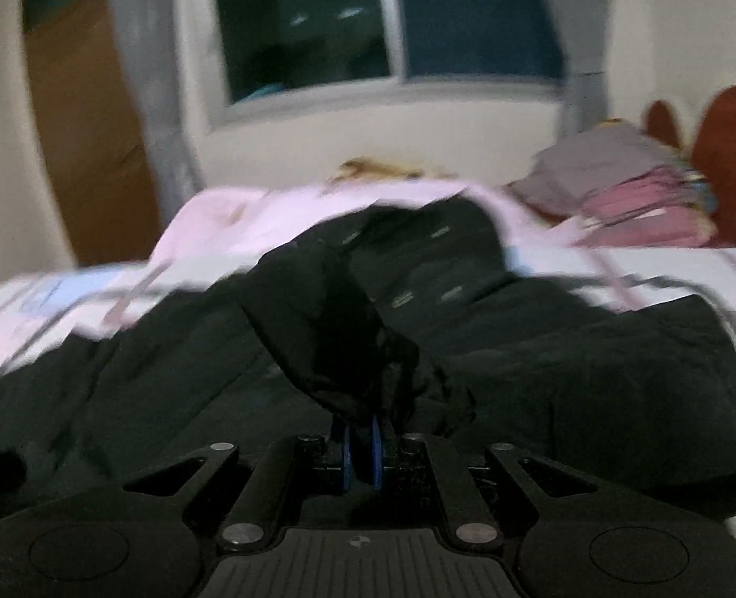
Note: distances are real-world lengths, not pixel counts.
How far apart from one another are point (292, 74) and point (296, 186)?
53.2 cm

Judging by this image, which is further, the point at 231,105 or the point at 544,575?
the point at 231,105

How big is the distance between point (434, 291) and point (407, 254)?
80 millimetres

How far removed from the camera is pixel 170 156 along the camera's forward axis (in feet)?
5.11

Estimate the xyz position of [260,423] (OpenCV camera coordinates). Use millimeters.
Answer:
(-65, 75, 226)

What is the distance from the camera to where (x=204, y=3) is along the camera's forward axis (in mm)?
1331

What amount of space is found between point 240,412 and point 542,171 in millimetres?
1507

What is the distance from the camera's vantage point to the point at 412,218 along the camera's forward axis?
45.3 cm

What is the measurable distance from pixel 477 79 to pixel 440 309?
1603 mm

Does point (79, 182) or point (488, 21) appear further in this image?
point (79, 182)

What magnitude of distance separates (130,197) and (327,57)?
46.87 inches

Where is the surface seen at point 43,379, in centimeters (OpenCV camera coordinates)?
(-29.4, 6.8, 26.4)

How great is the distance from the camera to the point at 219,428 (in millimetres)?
223

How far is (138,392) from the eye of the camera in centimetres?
24.7

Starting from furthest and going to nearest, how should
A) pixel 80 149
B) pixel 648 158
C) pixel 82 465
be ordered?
pixel 80 149 > pixel 648 158 > pixel 82 465

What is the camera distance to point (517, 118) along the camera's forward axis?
59.94 inches

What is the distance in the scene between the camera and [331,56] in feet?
4.92

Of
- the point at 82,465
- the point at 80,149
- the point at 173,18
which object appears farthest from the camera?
the point at 80,149

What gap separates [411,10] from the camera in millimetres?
1365

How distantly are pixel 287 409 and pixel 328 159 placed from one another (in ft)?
5.25

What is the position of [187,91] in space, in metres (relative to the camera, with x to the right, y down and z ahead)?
(-0.836, -0.992, 1.538)

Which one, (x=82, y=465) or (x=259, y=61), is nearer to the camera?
(x=82, y=465)

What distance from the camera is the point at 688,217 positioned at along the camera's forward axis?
0.91 metres
